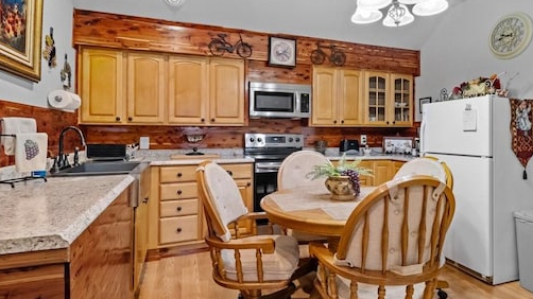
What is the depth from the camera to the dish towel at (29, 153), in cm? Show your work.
Opposite edges: (28, 132), (28, 173)
Real span parallel to the image plane ≈ 20.7 cm
Span in the image = 173 − 132 = 41 px
Focal length ≈ 300 px
Depth = focal length × real span ÷ span in the image = 300 × 20.7 ÷ 41 = 151.5 cm
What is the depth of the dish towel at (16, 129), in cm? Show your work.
Opposite edges: (13, 116), (13, 155)
Real span parallel to the image plane ≈ 19.9 cm
Span in the image = 155 − 116 = 39 px
Depth = focal length × real span ÷ span in the image = 300 × 19.9 ÷ 39 = 153.1 cm
